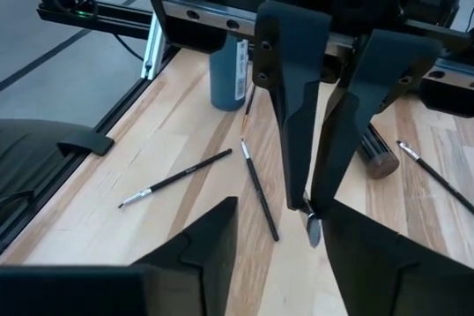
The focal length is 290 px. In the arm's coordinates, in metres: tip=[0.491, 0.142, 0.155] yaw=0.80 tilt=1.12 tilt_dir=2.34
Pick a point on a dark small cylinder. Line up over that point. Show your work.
Dark small cylinder: at (378, 157)
Spot straight below the gripper: below the picture
Error right in the picture ≈ 0.137 m
Error up in the picture ≈ 0.161 m
Picture right, in the arm's axes = (cos(yaw), sin(yaw)) = (cos(0.80), sin(0.80)) = (0.697, 0.717)
Picture up, in the arm's axes = (-sin(yaw), cos(yaw)) = (-0.717, 0.697)
Move = error right · picture right + error up · picture up = 0.137 · (0.697, 0.717) + 0.161 · (-0.717, 0.697) = (-0.020, 0.210) m
New position = tip + move = (0.491, 0.142) + (-0.020, 0.210) = (0.471, 0.352) m
Length of the move = √((-0.020)² + 0.210²) = 0.211 m
Lined up already (within 0.02 m)? 0.211 ≥ 0.02, so no
